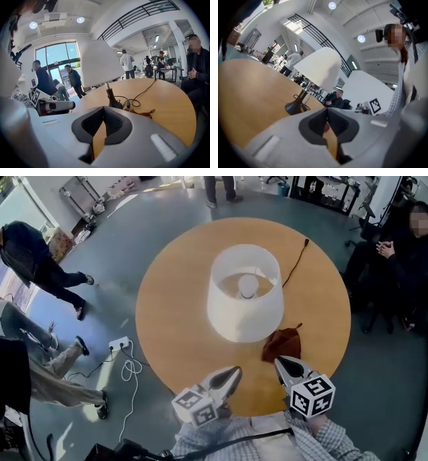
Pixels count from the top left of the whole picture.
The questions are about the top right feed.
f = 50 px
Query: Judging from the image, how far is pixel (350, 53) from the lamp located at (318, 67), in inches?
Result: 175.9 in
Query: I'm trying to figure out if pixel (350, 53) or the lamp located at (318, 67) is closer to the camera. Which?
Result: The lamp located at (318, 67)
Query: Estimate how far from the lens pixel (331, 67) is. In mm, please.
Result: 182 mm
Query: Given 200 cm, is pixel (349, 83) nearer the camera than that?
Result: No
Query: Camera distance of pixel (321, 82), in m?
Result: 0.162 m
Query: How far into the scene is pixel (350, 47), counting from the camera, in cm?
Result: 294.6 cm
